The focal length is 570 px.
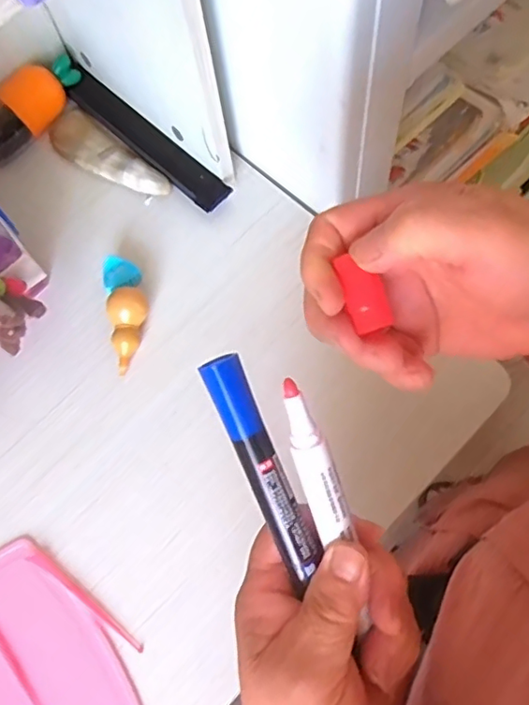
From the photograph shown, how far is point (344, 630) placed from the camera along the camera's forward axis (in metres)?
0.21

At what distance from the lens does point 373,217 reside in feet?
0.74

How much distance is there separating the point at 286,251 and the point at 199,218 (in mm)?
83

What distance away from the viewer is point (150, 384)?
44.6 cm

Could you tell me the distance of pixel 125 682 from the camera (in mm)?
375

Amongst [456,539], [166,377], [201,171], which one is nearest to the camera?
[456,539]

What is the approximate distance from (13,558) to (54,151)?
35.8cm

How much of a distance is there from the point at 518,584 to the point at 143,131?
465mm

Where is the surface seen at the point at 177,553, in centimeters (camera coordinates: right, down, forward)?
(-6.4, 14.7, 41.6)

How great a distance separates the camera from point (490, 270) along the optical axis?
200mm

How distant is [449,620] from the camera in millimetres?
271

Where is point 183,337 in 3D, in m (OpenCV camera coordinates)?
(-0.064, -0.012, 0.456)

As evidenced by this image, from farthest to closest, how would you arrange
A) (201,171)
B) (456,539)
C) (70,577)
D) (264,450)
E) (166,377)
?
(201,171) → (166,377) → (70,577) → (456,539) → (264,450)

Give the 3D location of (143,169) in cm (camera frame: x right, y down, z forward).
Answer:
(-10.7, -16.2, 51.3)

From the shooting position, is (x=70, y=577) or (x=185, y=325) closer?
(x=70, y=577)

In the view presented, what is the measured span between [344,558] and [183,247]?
335mm

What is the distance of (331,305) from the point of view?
0.22m

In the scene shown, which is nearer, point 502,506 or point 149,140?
point 502,506

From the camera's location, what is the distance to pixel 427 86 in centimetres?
62.2

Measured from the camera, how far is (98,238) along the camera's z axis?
1.613 ft

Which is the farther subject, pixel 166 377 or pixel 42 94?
pixel 42 94

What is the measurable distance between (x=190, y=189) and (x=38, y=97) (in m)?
0.17

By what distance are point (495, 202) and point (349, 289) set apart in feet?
0.19
